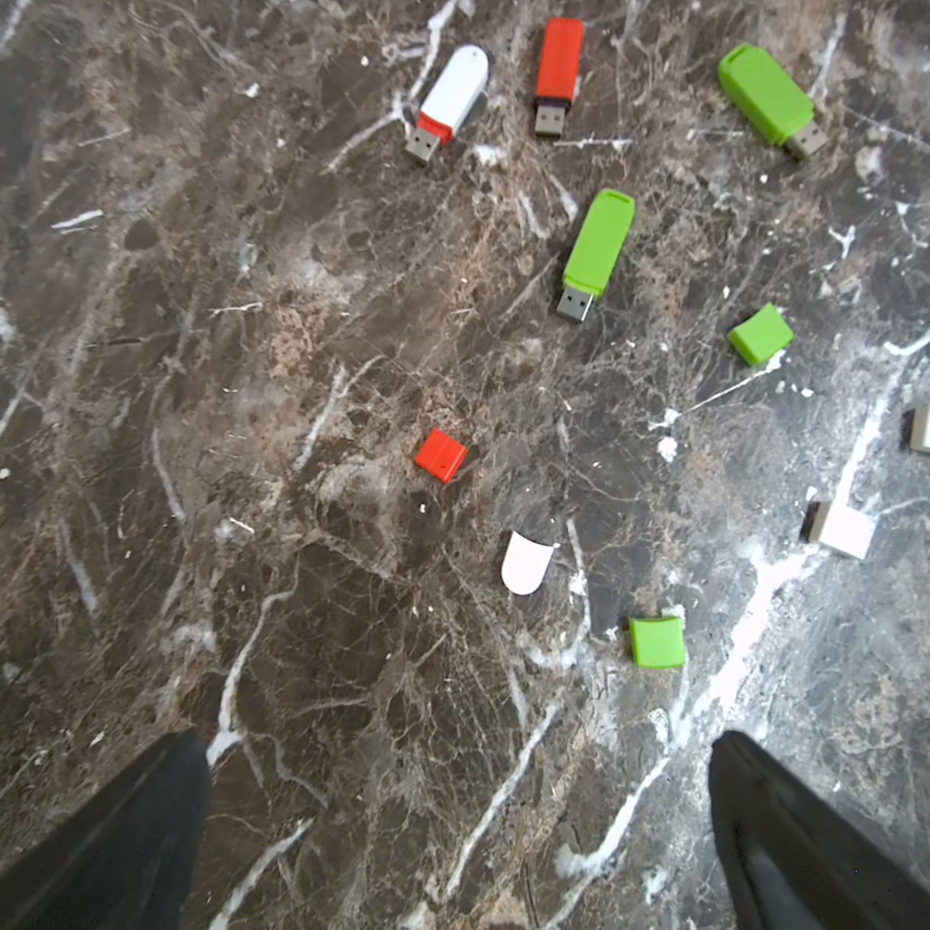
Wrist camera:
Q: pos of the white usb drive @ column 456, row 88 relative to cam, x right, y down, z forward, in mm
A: (2, -161, 237)
